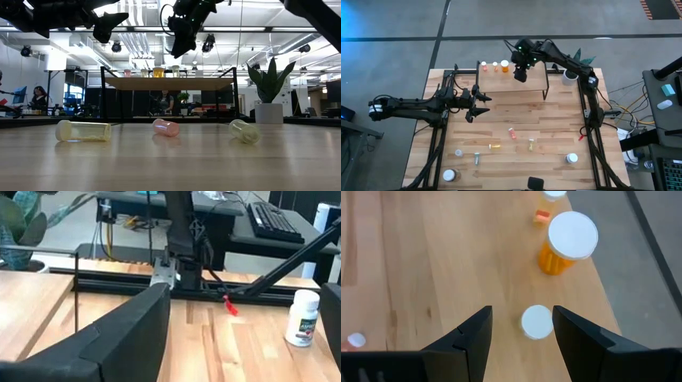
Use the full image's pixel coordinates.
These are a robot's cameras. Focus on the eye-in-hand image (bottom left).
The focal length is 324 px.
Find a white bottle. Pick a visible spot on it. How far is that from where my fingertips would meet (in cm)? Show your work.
Where the fingertips would meet: at (247, 297), depth: about 11.0 cm
White bottle: at (303, 318), depth: about 56.9 cm
Ahead = object depth - fingertip depth = 56.9 - 11.0 = 45.9 cm
Right of the fingertips: about 14.2 cm
Down from the fingertips: about 11.9 cm
Straight-line distance = sqrt(ahead^2 + right^2 + down^2) = sqrt(45.9^2 + 14.2^2 + 11.9^2) = 49.5 cm
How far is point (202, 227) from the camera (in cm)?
64.8
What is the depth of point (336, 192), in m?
3.425
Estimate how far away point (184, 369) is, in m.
0.484
